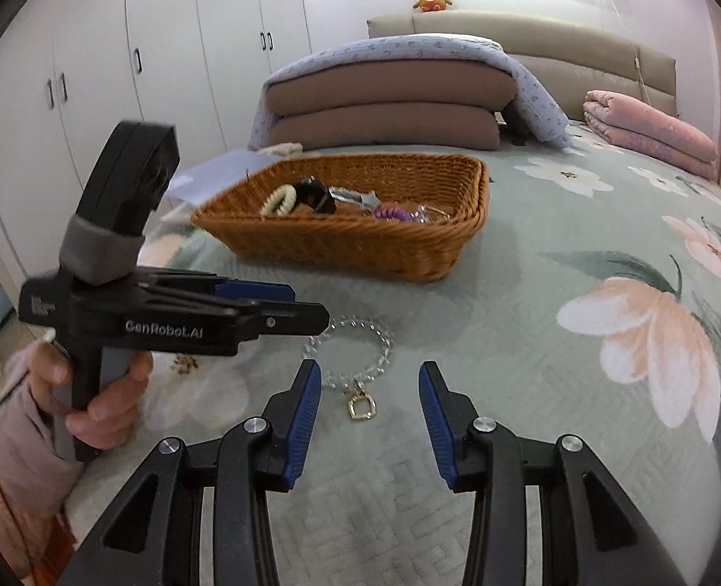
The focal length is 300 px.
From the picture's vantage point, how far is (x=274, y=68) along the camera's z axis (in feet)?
4.539

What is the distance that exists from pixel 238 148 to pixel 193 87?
0.442 m

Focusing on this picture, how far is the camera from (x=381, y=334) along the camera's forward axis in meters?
0.202

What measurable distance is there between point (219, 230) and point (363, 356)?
185 mm

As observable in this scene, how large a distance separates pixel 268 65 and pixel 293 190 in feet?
5.550

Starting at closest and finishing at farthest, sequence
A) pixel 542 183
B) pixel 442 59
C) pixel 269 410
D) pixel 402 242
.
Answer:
pixel 269 410
pixel 402 242
pixel 542 183
pixel 442 59

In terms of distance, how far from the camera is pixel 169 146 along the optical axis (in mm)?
119

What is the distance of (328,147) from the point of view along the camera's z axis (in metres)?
0.703

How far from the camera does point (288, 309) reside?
0.158 metres

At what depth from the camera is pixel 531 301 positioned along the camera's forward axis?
0.201 m

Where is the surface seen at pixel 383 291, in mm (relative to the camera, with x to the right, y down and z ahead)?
(18, -2, 236)

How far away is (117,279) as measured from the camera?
113 millimetres

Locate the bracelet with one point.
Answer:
[356,357]

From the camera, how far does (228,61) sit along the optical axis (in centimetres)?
108.7

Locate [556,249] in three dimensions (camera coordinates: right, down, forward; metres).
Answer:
(0.192, -0.043, 0.247)

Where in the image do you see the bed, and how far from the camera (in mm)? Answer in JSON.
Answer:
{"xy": [543, 309], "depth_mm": 193}

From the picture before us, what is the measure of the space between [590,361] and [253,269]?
30.1cm

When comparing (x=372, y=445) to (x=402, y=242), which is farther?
(x=402, y=242)
